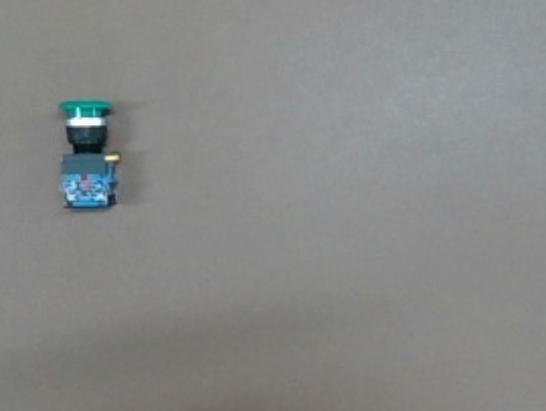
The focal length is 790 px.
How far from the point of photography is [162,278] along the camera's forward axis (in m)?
0.61

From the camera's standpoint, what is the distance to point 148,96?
0.61 meters

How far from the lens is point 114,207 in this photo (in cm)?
61.6

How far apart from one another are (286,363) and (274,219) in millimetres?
113

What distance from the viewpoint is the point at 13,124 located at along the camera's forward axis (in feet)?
2.04

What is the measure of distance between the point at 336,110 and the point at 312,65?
1.48 inches

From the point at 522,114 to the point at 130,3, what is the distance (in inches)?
12.04

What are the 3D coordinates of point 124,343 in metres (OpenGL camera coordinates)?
(-0.118, -0.110, -0.618)

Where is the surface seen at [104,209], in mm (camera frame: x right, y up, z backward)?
(-131, -4, -616)

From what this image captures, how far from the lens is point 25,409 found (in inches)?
24.62

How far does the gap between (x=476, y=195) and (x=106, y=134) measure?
0.938 feet

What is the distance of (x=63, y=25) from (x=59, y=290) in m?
0.20

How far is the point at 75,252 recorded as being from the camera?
0.62 meters

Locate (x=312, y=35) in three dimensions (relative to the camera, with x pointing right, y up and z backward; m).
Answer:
(0.030, 0.125, -0.600)

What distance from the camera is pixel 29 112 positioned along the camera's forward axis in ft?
2.03

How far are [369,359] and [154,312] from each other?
0.17m

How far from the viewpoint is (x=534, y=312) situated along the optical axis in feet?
1.94

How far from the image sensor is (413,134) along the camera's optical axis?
1.954 feet
